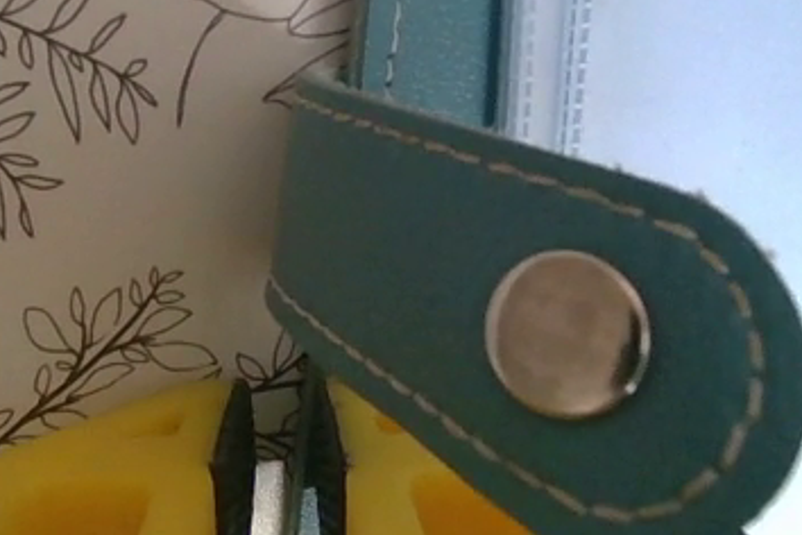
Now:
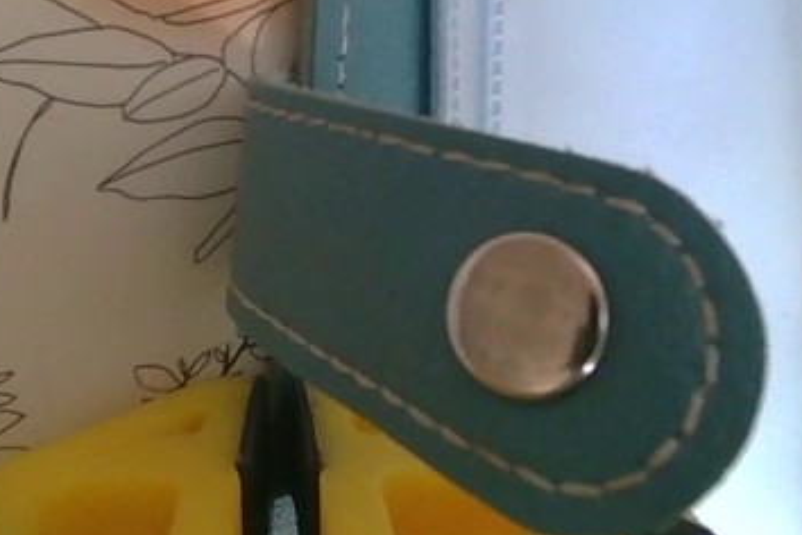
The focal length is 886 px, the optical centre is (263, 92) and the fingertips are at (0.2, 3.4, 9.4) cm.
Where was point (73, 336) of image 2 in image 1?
[237, 240]
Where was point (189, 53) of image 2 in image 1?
out of view
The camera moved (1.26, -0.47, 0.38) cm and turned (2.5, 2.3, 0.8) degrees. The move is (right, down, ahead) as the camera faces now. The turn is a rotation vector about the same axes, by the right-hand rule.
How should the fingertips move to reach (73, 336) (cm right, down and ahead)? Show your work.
In image 1: (237, 240)
Lens distortion: small
With the camera's turn undone = (237, 240) rotated by (-2.5, -2.3, -0.8) degrees = (203, 281)
Shift in x = 203 - 73 = 130 px
Pixels from centre = 203 - 263 = -60 px
Depth = (focal length × move right - pixels from centre × move ahead) / shift = (886 × 1.26 - (-60) × 0.38) / 130 = (1116.36 - (-22.8)) / 130 = 1139.16 / 130 = 8.8 cm
Right of the camera = (x - centre x) × depth / focal length = (73 - 263) × 8.8 / 886 = -1.9 cm
Down from the camera = (y - centre y) × depth / focal length = (336 - 92) × 8.8 / 886 = 2.4 cm
From the fingertips = (right, down, depth) - fingertips = (-1.9, 2.4, 8.8) - (0.2, 3.4, 9.4) = (-2.1, -1.0, -0.6) cm
Between the fingers? maybe
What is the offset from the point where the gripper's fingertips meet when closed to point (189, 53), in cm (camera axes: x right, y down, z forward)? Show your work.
In image 1: out of view, so can't triangulate
Depth ≈ 8.9 cm
Right of the camera = (x - centre x) × depth / focal length = (189 - 263) × 8.9 / 886 = -0.7 cm
Down from the camera = (y - centre y) × depth / focal length = (53 - 92) × 8.9 / 886 = -0.4 cm
From the fingertips = (right, down, depth) - fingertips = (-0.7, -0.4, 8.9) - (0.2, 3.4, 9.4) = (-0.9, -3.8, -0.5) cm
Between the fingers? no
